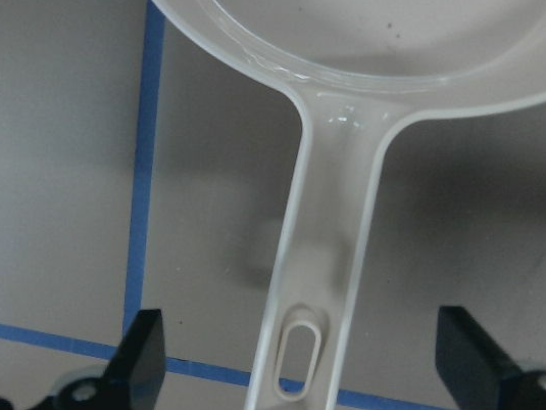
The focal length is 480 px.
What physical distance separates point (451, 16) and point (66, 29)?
184mm

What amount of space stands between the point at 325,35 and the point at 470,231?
0.12m

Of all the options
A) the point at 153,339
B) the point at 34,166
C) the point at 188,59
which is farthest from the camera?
the point at 34,166

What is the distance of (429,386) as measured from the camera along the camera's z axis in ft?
0.87

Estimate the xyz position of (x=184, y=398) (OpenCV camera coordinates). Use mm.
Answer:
(-52, 113, 281)

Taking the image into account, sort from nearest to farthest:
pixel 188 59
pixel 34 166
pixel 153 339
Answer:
pixel 153 339 → pixel 188 59 → pixel 34 166

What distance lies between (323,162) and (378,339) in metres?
0.12

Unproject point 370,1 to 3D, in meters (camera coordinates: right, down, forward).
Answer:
(0.044, -0.092, 0.216)

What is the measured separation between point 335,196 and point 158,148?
0.348 feet

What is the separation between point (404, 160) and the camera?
23.6cm

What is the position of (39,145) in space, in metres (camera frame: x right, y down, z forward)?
(-0.124, -0.031, 0.250)

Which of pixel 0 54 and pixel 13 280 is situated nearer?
pixel 0 54

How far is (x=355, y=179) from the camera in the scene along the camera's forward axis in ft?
0.62

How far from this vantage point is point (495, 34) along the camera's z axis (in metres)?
0.21

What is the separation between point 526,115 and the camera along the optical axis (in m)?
0.23

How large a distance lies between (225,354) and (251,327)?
23 mm

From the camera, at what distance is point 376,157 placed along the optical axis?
19.1 cm

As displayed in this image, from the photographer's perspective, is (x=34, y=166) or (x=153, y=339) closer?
(x=153, y=339)

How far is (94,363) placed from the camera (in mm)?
279

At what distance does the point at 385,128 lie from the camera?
19.1 cm

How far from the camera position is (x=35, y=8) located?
23.3 centimetres

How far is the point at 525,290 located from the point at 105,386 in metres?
0.22

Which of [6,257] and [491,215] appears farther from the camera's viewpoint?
[6,257]
